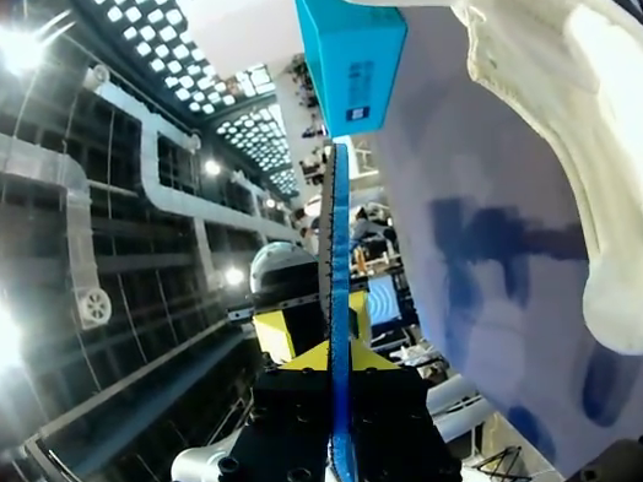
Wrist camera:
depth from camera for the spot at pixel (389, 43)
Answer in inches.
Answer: The depth is 12.4 in.
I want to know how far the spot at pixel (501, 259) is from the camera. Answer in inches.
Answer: Somewhere near 10.4 in.
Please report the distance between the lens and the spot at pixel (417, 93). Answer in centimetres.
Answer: It's about 35.4 cm away.
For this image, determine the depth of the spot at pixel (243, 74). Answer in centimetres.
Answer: Roughly 551.7 cm from the viewpoint.
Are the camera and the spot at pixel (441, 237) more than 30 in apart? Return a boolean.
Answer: False
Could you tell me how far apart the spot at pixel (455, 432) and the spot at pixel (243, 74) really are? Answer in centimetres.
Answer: About 764.9 cm apart.
